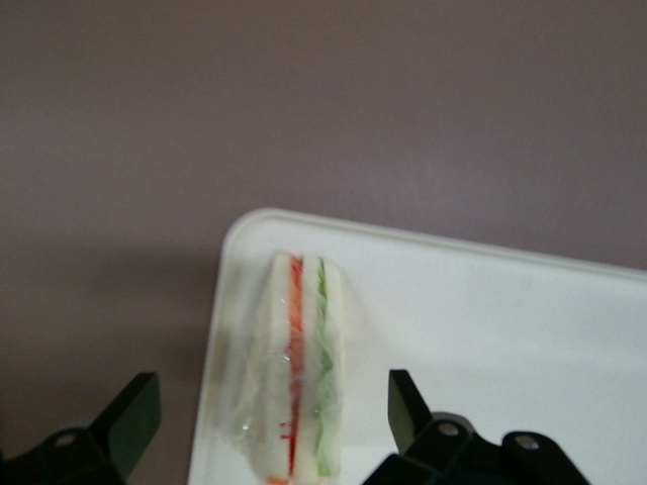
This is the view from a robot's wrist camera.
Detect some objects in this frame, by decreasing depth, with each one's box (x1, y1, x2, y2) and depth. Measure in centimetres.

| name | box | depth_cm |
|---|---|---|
| white tray | [189, 209, 647, 485] | 28.8 |
| wrapped sandwich | [237, 253, 342, 485] | 25.5 |

